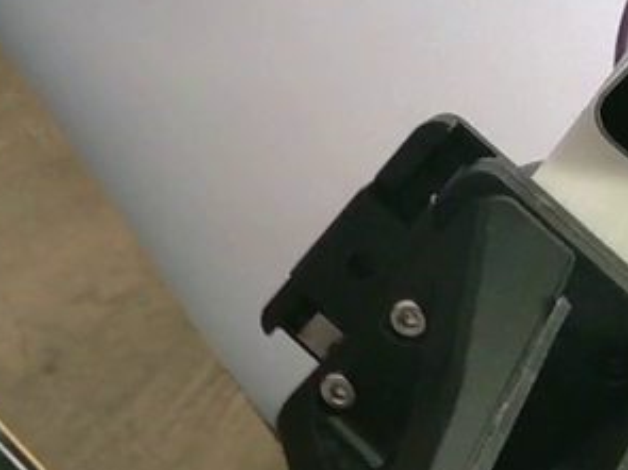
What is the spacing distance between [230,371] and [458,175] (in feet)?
2.08

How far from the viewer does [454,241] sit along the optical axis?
0.485 feet

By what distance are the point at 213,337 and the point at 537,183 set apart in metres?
0.62

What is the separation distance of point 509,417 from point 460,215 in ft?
0.14

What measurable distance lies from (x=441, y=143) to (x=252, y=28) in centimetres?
52.3

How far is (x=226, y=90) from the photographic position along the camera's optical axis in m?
0.69

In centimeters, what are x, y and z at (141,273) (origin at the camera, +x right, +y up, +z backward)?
(-13.9, -3.1, -67.3)

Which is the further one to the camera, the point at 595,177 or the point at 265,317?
the point at 265,317

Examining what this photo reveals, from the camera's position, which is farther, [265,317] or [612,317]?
[265,317]

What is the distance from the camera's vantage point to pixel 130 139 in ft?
2.38

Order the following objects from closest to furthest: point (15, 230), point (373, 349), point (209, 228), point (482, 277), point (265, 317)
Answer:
1. point (482, 277)
2. point (373, 349)
3. point (265, 317)
4. point (15, 230)
5. point (209, 228)

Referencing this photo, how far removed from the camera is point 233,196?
2.355ft

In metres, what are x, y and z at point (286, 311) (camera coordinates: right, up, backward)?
(-0.006, -0.017, -0.188)

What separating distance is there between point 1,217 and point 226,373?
0.23m

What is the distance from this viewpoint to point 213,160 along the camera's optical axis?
711 millimetres

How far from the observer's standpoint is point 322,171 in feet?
2.26

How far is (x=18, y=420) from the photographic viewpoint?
50.6 cm

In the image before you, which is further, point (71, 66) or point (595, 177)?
point (71, 66)

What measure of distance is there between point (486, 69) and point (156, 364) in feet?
1.09

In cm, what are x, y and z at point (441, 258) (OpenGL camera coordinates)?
(2.3, -0.4, -15.0)

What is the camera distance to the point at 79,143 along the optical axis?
74.1cm

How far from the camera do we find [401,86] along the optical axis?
64.8 centimetres

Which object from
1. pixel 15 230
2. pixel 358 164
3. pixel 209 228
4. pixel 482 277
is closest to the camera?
pixel 482 277
